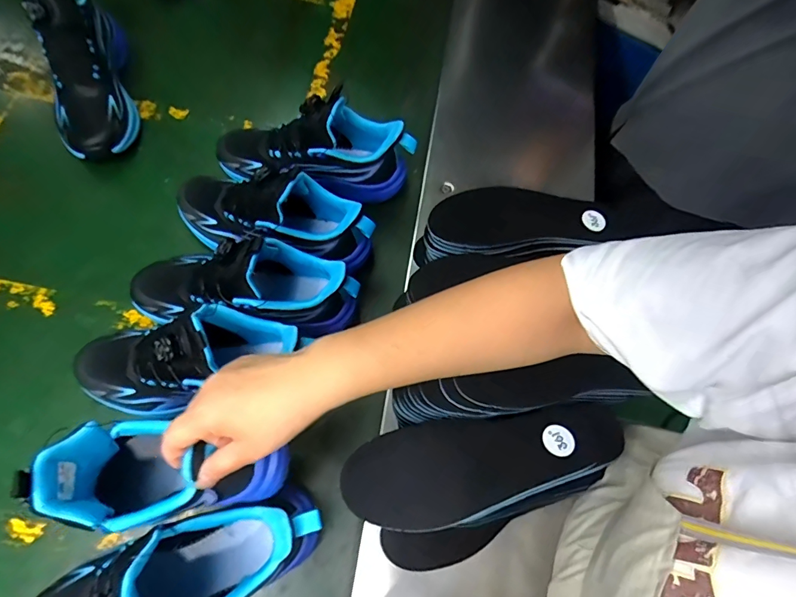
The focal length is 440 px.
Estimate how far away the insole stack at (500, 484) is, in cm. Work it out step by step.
Edge pixels: (383, 544), (615, 415)
Physical span parallel to the image plane ≈ 22.4 cm
Apparent span = √((615 - 383)² + (544 - 415)²) = 265 px
Distance from the camera = focal length × physical span / apparent span = 440 × 22.4 / 265 = 37.2 cm
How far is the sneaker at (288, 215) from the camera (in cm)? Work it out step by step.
Edge pixels: (178, 194), (375, 229)
Physical span parallel to the image plane ≈ 23.7 cm
Apparent span = √((375 - 178)² + (229 - 194)²) = 200 px
Distance from the camera = focal length × physical span / apparent span = 440 × 23.7 / 200 = 52.1 cm
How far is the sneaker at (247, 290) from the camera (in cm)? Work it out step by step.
Edge pixels: (133, 275), (357, 295)
Physical span parallel to the image plane ≈ 24.4 cm
Apparent span = √((357 - 133)² + (295 - 275)²) = 225 px
Distance from the camera = focal length × physical span / apparent span = 440 × 24.4 / 225 = 47.7 cm
